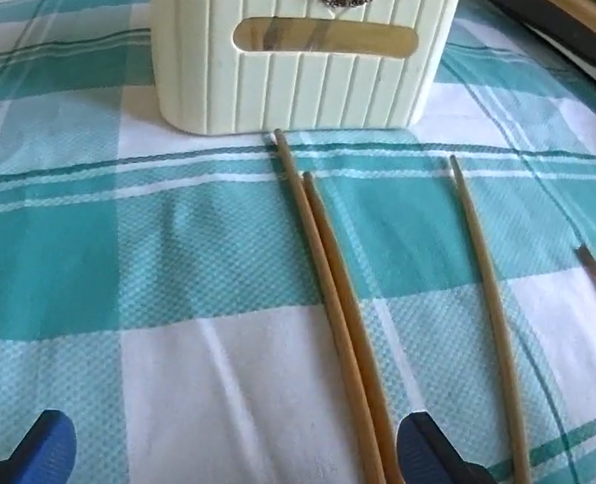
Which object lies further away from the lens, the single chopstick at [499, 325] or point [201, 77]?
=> Point [201, 77]
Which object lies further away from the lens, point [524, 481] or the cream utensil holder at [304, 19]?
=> The cream utensil holder at [304, 19]
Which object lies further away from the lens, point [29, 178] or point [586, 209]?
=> Point [586, 209]
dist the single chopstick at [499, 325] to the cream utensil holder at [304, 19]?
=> Roughly 159 mm
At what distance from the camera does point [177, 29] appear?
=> Roughly 191 mm
